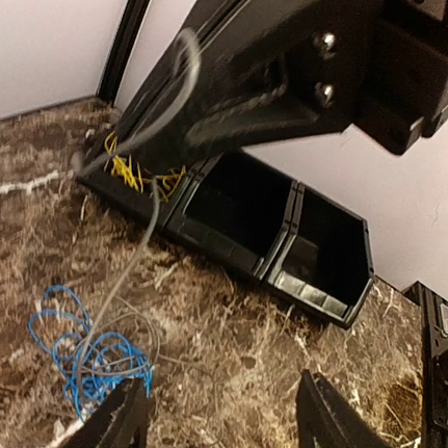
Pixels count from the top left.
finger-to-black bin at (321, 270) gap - 16.7 in
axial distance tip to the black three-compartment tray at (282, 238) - 10.8 in
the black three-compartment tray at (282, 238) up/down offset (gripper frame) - 4.1 in down
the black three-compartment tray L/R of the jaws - Right
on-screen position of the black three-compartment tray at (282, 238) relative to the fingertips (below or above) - Above
